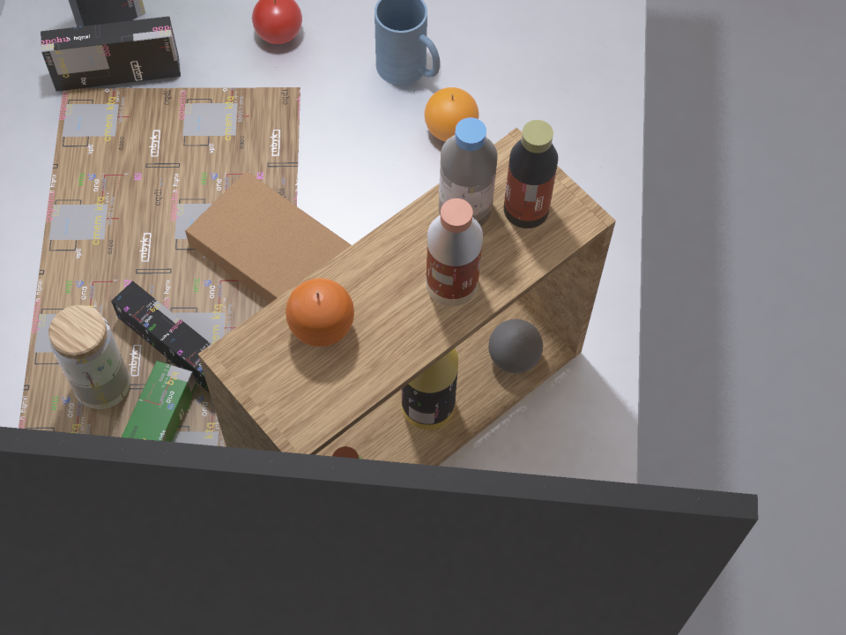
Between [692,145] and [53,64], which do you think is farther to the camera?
[692,145]

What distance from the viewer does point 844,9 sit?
2.775m

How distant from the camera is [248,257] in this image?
1.717m

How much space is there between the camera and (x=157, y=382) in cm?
163.0

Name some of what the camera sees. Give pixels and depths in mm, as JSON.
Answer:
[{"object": "box", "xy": [263, 238], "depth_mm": 1730}, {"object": "ball", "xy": [515, 346], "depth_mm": 1621}]

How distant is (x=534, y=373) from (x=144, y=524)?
64.0 cm

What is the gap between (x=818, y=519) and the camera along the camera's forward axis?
2266 millimetres

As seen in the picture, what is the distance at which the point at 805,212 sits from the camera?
8.356ft

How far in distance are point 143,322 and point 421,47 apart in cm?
53.6

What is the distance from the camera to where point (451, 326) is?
1363 mm

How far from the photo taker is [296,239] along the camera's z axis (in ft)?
5.674

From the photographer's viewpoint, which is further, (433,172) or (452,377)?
(433,172)

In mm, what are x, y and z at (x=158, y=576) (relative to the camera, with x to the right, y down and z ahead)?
(-256, 250, 1309)

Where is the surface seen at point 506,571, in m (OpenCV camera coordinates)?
(0.073, 0.224, 1.196)

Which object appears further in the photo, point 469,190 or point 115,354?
point 115,354

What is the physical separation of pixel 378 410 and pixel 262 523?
1.707 ft

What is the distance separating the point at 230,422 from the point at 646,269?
1234 millimetres

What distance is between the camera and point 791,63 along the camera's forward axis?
2709 millimetres
